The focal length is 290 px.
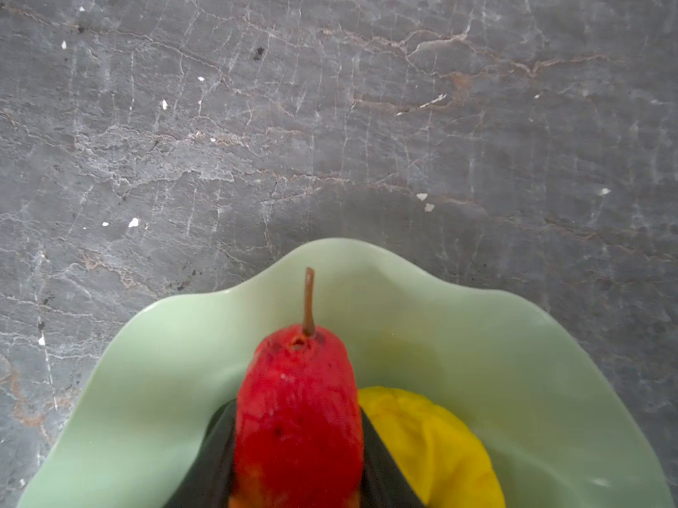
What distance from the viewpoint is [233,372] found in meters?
0.117

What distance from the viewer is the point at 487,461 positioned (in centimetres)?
10.8

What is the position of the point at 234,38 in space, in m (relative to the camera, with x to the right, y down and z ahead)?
(-0.064, -0.124, 0.168)

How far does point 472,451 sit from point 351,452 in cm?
6.3

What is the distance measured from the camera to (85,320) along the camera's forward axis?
14.1cm

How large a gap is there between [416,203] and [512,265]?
2.55 inches

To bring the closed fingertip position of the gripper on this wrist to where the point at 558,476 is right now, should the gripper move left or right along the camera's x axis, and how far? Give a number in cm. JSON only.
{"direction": "right", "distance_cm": 9.8}

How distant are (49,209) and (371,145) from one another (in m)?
0.190

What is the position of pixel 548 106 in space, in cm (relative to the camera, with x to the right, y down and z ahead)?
(12.6, -8.5, 19.3)

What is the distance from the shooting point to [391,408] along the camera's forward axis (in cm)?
11.5

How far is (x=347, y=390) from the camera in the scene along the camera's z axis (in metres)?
0.077

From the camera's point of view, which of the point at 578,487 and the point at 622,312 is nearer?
the point at 578,487

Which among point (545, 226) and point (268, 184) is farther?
point (545, 226)

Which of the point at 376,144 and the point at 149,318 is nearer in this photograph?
the point at 149,318

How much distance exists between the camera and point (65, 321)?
139 mm

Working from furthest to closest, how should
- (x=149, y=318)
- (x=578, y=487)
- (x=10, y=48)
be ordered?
(x=10, y=48) → (x=578, y=487) → (x=149, y=318)

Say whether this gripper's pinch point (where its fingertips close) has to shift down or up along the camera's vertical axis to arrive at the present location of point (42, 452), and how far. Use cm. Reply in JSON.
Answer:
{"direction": "down", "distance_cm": 4.8}

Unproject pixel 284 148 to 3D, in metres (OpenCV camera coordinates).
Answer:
(-0.034, -0.058, 0.166)

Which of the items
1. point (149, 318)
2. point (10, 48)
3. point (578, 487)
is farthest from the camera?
point (10, 48)

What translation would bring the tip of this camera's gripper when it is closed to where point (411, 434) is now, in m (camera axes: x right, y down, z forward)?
(0.037, 0.011, 0.014)

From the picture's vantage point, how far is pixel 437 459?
0.104 m

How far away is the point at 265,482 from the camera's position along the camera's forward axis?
6.2 centimetres

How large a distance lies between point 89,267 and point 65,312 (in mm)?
26

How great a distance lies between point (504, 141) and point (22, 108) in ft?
0.948

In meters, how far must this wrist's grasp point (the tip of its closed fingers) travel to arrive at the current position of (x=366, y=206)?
0.111

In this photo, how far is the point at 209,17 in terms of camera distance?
0.167 m

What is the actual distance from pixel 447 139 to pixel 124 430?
0.682 ft
